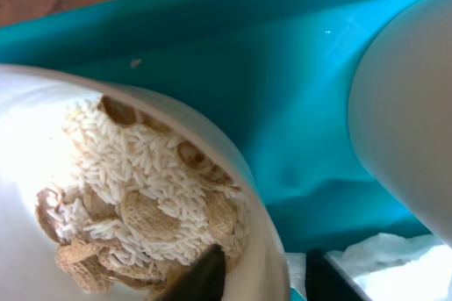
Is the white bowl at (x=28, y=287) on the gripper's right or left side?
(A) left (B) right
A
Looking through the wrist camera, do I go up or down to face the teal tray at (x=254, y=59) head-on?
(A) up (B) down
A
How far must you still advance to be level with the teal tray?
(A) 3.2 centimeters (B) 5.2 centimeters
A
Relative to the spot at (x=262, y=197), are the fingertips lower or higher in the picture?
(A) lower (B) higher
A
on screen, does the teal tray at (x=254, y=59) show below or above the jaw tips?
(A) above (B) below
A
